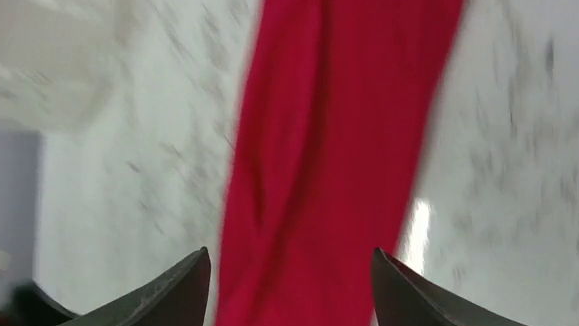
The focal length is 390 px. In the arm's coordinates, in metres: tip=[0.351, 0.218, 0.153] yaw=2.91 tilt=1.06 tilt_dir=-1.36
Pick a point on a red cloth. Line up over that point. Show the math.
Red cloth: pixel (354, 37)
Where the gripper would land: (418, 243)
Error right in the picture ~ -0.041 m
Error up in the picture ~ 0.149 m
Picture right, in the arm's axes = (cos(yaw), sin(yaw)) = (cos(2.91), sin(2.91)) = (-0.973, 0.230)
Picture up, in the arm's axes = (-sin(yaw), cos(yaw)) = (-0.230, -0.973)
Move = error right * picture right + error up * picture up = -0.041 * (-0.973, 0.230) + 0.149 * (-0.230, -0.973) = (0.006, -0.154) m
Target = tip + move = (0.351, 0.218) + (0.006, -0.154) = (0.357, 0.064) m
Length of the move = sqrt(0.006**2 + (-0.154)**2) = 0.154 m
Lined up to begin with (within 0.02 m)? 0.154 >= 0.02, so no
